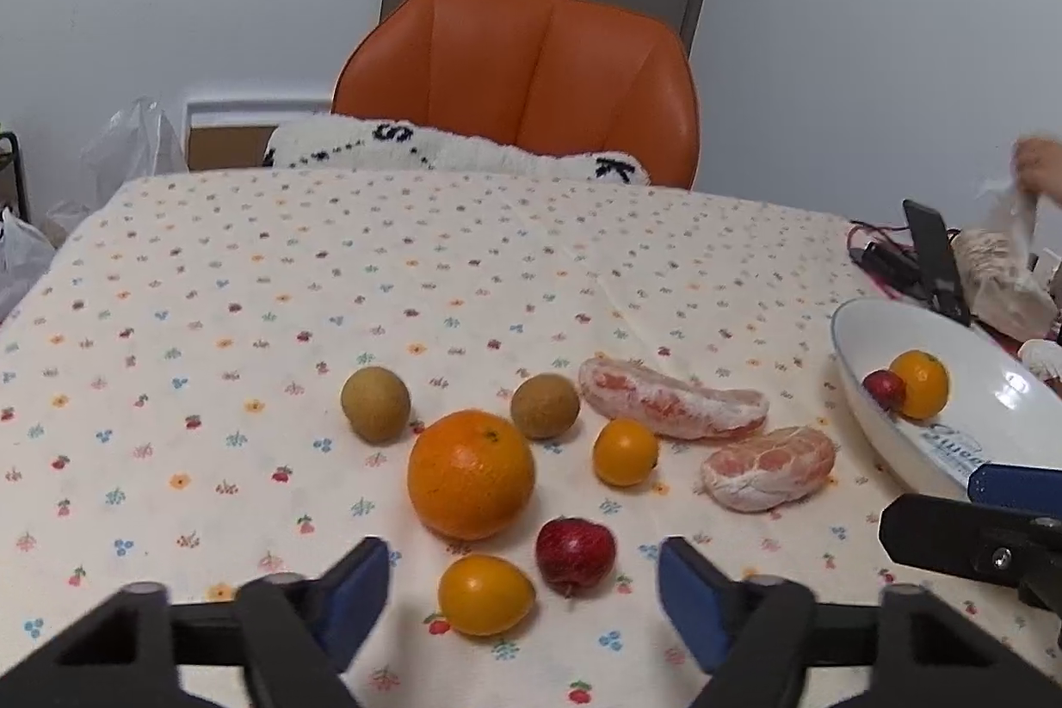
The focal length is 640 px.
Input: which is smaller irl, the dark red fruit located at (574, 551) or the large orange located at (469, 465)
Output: the dark red fruit
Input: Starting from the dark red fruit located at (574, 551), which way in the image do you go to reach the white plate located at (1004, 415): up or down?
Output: up
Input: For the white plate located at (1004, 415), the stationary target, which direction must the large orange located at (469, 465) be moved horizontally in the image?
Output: right
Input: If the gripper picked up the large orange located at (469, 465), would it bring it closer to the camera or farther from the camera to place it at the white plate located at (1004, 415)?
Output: farther
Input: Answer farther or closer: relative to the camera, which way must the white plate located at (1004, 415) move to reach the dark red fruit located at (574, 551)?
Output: closer
